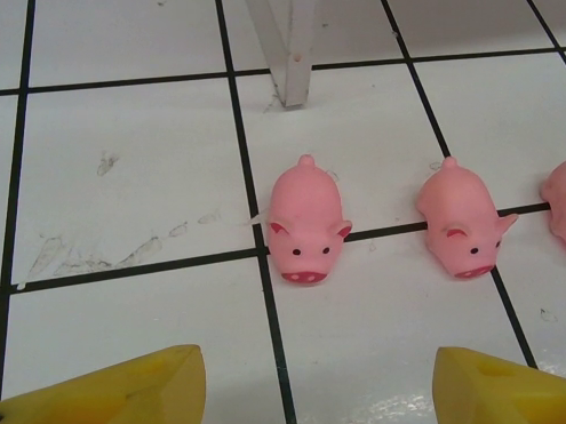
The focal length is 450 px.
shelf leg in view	Y.
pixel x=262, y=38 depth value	24.9 cm.
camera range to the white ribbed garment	Not in this picture.
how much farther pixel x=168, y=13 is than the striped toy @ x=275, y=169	Can't see any striped toy.
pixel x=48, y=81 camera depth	22.7 cm.
